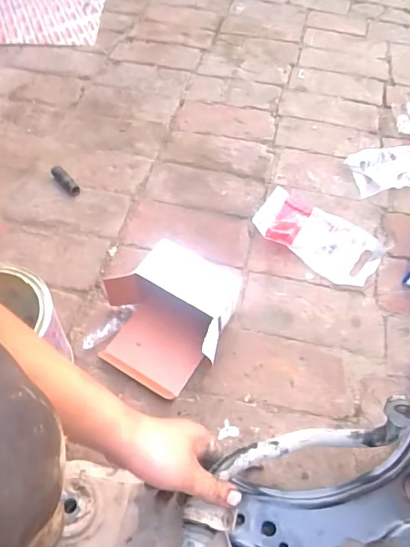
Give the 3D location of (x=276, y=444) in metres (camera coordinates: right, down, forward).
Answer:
(0.083, 0.200, 0.524)

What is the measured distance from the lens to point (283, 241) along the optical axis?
0.803 meters

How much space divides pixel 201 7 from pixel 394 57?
0.569m

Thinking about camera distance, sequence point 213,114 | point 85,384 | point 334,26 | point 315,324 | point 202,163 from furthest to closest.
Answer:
point 334,26, point 213,114, point 202,163, point 315,324, point 85,384

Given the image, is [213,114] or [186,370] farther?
[213,114]

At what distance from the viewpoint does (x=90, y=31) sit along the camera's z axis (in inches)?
49.16

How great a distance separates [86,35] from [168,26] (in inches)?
8.97

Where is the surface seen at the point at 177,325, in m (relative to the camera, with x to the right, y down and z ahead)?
(-0.045, 0.084, 0.724)

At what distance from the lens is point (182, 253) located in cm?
69.0

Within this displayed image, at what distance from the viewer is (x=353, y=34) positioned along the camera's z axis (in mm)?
1231

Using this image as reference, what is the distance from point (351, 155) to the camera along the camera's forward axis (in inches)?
36.94

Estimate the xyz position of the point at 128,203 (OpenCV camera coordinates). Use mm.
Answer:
(-148, -135, 882)

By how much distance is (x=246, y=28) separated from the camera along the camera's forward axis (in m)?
1.256

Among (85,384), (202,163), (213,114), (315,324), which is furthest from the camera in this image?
(213,114)

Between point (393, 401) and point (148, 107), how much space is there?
0.850 metres

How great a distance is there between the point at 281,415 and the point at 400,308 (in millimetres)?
279

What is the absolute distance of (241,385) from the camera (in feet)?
2.203

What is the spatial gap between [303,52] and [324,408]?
3.093ft

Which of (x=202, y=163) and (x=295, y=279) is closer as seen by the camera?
(x=295, y=279)

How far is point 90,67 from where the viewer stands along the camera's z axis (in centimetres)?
117.2

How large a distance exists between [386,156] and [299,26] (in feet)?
1.880

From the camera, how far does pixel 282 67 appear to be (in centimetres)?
113.9

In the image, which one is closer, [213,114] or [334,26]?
[213,114]
